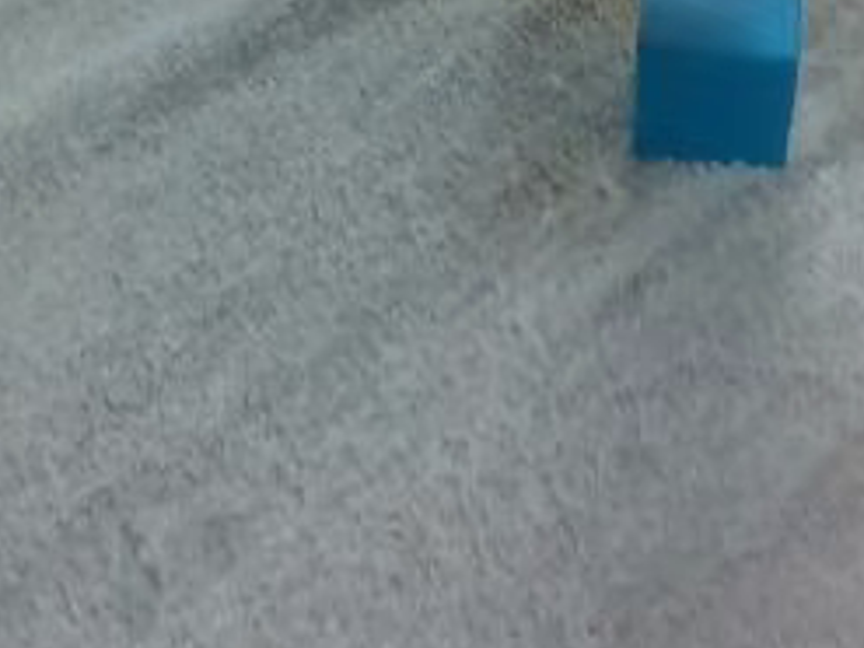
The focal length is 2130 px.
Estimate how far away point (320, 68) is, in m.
0.553
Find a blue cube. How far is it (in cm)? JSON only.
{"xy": [718, 40], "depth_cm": 50.9}
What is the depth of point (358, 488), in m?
0.455
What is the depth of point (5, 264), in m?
0.506
